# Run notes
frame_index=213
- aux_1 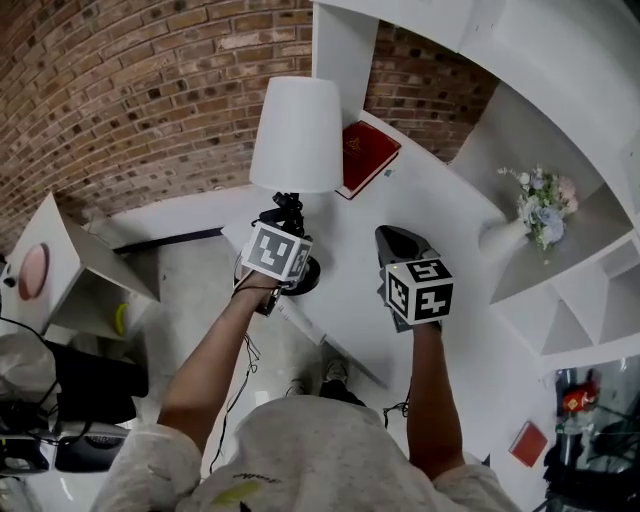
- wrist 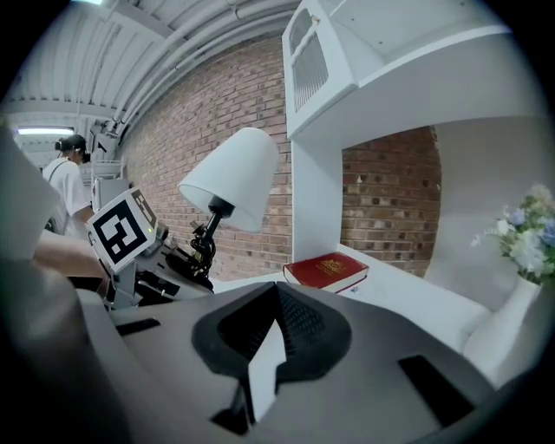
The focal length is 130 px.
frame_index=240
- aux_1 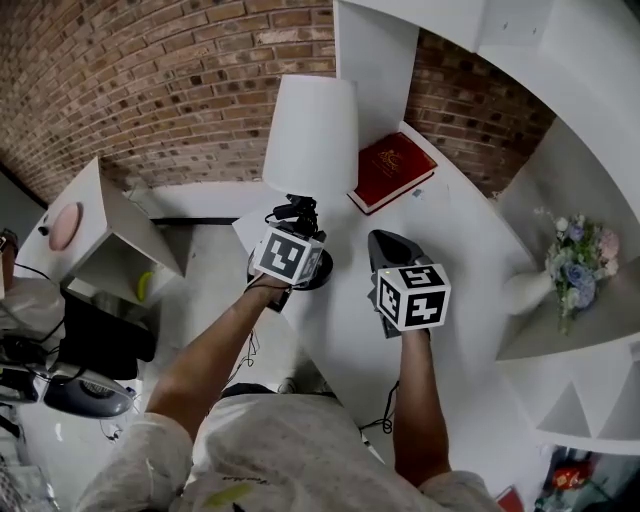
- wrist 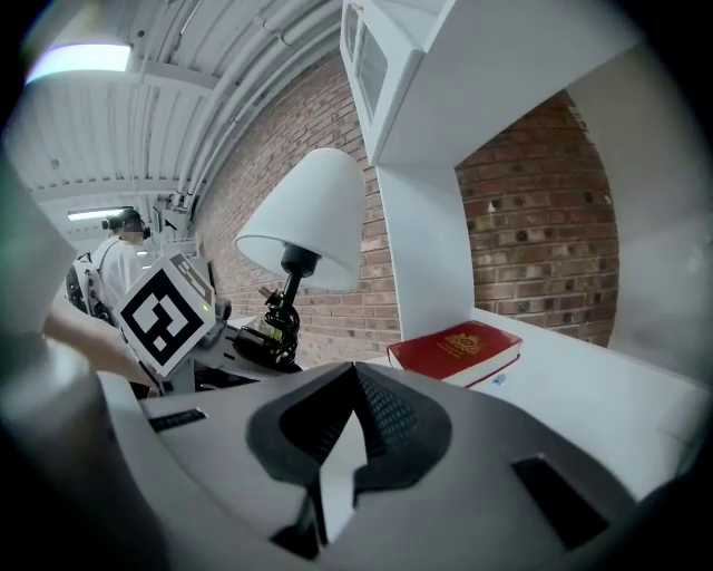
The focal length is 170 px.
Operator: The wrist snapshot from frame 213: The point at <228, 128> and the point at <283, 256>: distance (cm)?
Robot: 91.3 cm
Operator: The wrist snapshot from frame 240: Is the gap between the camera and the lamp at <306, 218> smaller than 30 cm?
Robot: Yes
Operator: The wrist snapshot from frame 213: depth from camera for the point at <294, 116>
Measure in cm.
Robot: 35.1 cm
